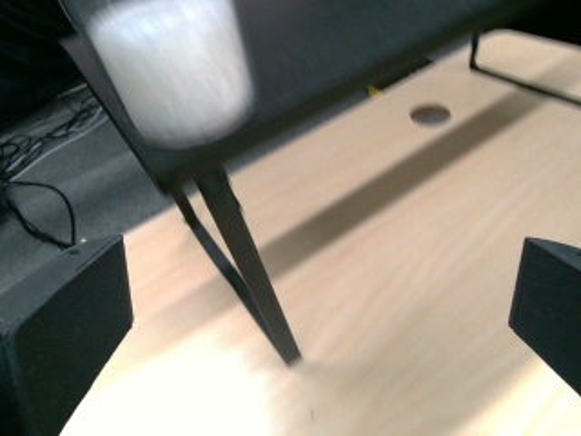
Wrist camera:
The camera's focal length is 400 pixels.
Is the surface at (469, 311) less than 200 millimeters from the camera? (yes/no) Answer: No
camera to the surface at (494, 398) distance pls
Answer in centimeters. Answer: Roughly 30 centimeters
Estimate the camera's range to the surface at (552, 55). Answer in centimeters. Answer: Roughly 62 centimeters
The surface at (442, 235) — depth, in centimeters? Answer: Roughly 41 centimeters
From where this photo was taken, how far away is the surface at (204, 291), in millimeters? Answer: Roughly 420 millimeters
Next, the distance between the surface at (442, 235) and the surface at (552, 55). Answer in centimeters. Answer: Roughly 42 centimeters
